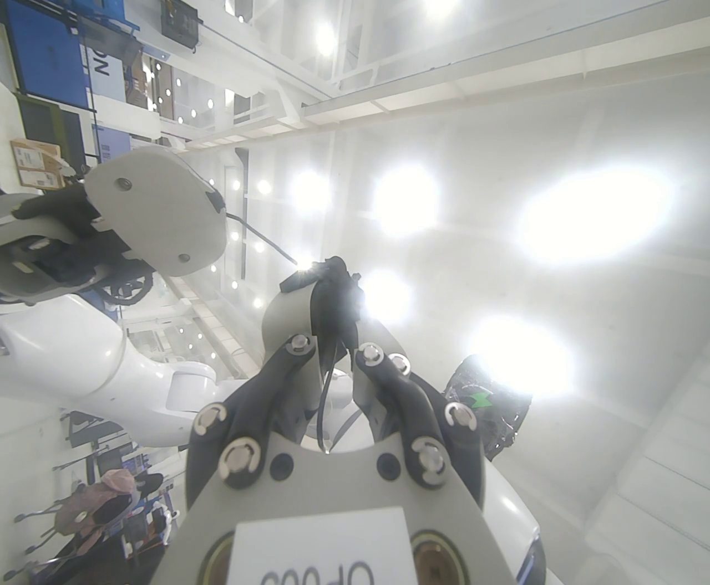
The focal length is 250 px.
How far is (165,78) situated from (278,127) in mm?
2431

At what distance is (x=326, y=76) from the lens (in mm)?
4756

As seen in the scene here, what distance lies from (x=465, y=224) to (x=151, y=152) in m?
4.646

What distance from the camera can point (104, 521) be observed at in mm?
2635

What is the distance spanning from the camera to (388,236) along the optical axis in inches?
186.08

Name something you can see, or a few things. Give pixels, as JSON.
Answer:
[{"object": "zip tie", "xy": [261, 236]}]

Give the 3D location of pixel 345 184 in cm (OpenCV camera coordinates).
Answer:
(7.7, -216.7, 502.5)

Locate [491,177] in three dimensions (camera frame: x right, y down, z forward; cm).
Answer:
(231.9, -175.3, 383.2)

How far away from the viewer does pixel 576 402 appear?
3.679 m

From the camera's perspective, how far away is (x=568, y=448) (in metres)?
3.784

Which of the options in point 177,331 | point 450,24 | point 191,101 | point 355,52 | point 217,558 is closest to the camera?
point 217,558

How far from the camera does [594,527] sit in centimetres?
372.7

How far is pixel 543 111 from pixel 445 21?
1925 millimetres

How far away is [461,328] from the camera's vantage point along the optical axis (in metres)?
4.362

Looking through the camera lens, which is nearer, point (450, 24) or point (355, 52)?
point (450, 24)

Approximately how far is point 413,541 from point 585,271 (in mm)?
4808

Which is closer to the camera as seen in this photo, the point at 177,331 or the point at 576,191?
the point at 576,191

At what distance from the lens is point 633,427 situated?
11.143 feet
